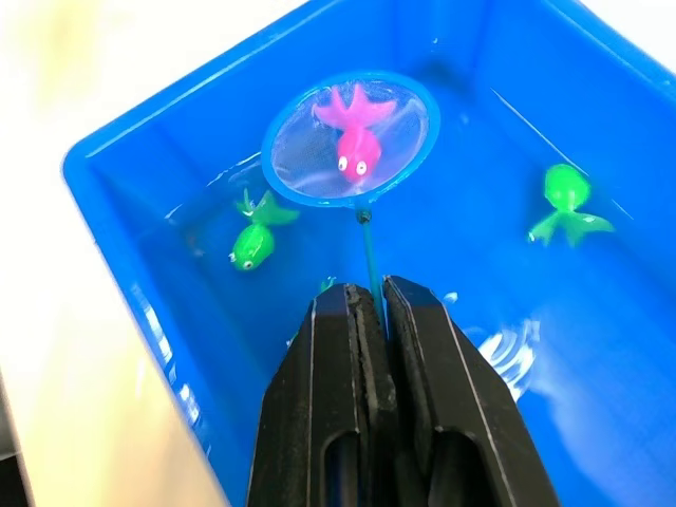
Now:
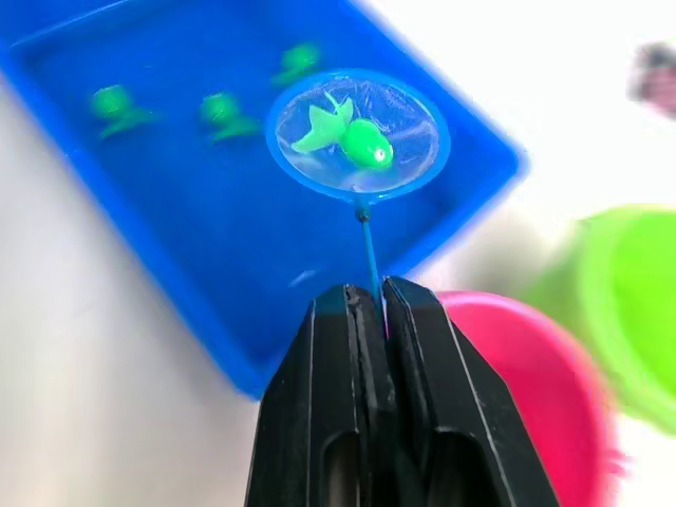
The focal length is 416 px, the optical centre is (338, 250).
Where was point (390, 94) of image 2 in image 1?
moved
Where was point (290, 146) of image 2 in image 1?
moved
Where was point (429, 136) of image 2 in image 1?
moved
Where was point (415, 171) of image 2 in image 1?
moved
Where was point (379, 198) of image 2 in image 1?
moved
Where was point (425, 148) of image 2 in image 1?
moved
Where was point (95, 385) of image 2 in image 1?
out of view
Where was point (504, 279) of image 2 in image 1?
out of view
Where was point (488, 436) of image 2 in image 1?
on the gripper
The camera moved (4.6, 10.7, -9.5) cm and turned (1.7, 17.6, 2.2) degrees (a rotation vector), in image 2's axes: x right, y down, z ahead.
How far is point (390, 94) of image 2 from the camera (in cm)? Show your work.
In image 1: it moved, so can't triangulate
Depth by eye ≈ 18.6 cm
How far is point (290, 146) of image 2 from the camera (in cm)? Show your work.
In image 1: it moved, so can't triangulate
Depth by eye ≈ 17.3 cm
